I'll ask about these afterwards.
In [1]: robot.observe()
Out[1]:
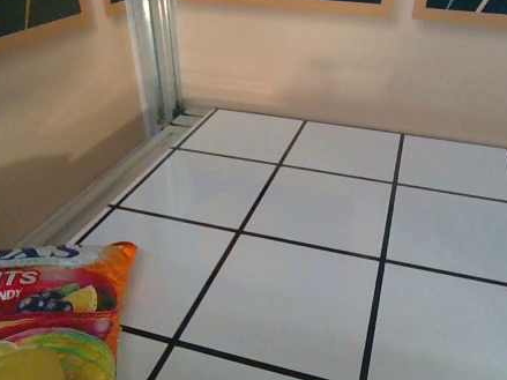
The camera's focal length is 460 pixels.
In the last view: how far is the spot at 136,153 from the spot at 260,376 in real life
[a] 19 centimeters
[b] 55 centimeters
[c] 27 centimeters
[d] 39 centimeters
c
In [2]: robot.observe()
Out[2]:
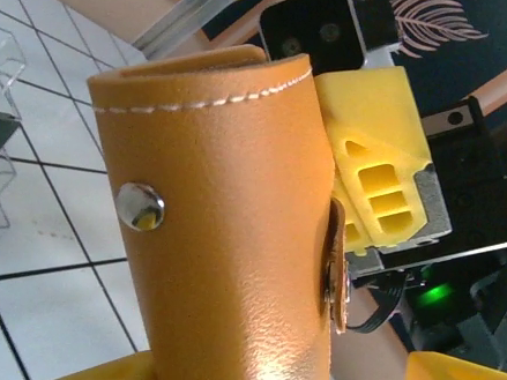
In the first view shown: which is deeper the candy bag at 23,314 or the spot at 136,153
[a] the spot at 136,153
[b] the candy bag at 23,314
a
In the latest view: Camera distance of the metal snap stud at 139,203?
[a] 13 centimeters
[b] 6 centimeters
b
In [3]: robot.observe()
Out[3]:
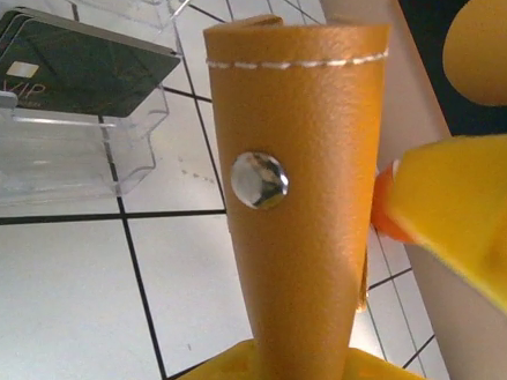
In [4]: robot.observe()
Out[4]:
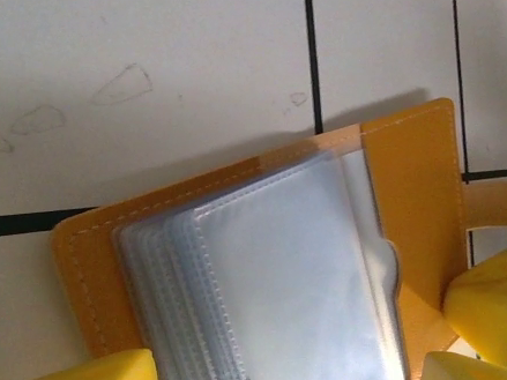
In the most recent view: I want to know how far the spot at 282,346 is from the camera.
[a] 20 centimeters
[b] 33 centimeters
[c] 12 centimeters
c
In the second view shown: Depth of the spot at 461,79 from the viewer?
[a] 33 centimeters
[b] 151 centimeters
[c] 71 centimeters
c
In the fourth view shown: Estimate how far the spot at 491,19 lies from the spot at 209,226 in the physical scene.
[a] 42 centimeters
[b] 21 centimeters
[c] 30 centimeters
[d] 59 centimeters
b
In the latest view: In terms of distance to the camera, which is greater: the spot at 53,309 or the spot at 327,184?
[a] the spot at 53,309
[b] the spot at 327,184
b
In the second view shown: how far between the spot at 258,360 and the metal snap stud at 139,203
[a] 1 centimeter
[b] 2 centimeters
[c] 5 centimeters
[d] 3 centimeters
d
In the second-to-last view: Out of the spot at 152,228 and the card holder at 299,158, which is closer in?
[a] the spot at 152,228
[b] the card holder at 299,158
b
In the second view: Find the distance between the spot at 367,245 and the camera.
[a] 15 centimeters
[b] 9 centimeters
a
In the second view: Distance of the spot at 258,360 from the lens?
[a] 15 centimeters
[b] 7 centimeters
b
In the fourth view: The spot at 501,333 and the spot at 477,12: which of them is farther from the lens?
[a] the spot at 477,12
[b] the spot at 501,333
a
